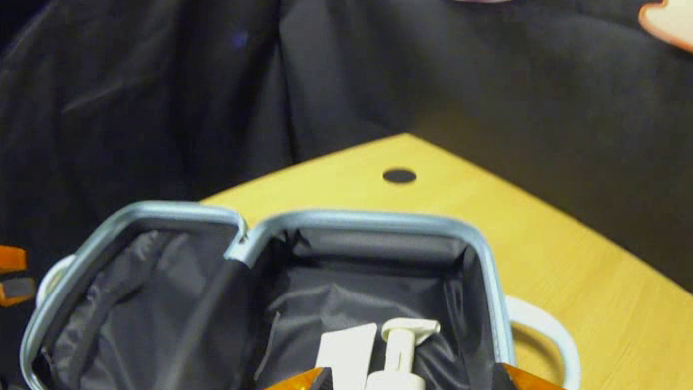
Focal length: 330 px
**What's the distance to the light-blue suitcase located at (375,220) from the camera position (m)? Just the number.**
0.304

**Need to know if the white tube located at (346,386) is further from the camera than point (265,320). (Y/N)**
N

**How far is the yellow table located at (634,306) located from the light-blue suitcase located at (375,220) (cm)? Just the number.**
33.8

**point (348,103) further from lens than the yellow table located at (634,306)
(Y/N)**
Y

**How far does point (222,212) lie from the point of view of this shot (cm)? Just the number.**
34.3

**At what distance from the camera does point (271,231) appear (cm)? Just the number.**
31.1

